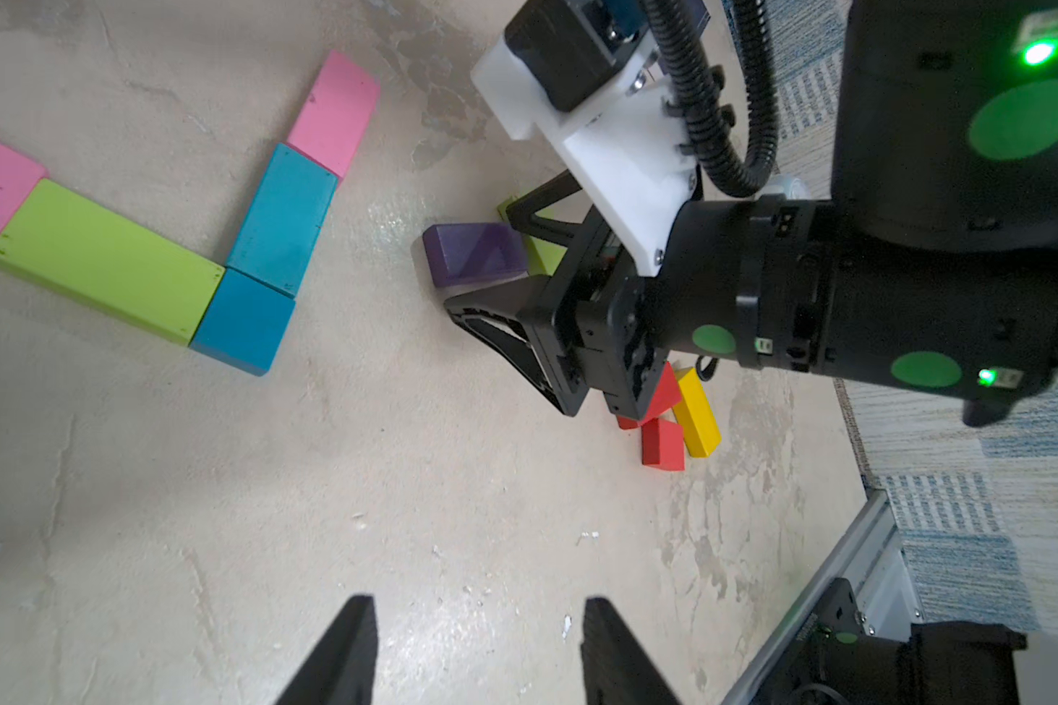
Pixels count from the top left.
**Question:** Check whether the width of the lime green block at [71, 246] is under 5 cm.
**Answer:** Yep.

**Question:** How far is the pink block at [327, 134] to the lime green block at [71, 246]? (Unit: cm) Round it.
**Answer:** 11 cm.

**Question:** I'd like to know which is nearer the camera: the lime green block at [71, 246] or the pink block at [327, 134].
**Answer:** The lime green block.

